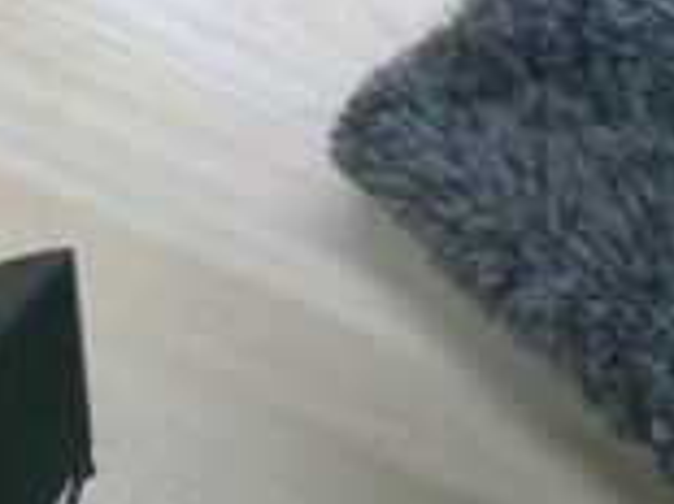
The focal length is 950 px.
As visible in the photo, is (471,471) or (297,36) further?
(297,36)

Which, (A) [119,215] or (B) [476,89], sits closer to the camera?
(B) [476,89]

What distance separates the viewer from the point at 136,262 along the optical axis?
16.8 cm

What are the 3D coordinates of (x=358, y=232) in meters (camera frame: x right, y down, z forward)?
(0.004, -0.003, 0.165)

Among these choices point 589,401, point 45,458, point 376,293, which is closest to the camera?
point 45,458

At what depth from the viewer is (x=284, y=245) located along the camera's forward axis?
166 millimetres

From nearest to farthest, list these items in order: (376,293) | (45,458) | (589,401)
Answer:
(45,458)
(589,401)
(376,293)

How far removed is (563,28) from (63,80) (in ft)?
0.310

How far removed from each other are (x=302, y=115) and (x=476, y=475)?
2.80 inches

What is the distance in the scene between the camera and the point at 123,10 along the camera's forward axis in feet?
0.609

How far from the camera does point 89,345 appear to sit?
16.4 centimetres

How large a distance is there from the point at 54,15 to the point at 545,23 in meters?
0.097

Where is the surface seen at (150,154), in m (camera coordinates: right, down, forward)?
(-0.034, -0.018, 0.175)

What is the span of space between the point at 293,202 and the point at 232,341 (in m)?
0.027

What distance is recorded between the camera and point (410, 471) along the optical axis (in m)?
0.151

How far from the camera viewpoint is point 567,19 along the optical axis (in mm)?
147

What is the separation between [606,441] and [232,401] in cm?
6.1

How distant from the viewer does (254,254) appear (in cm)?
16.6

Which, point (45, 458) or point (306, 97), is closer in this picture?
point (45, 458)

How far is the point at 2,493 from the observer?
0.262ft

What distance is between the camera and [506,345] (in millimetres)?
156

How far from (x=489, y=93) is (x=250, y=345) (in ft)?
0.189

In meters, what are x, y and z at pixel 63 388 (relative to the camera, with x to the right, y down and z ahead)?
(-0.026, 0.013, 0.091)
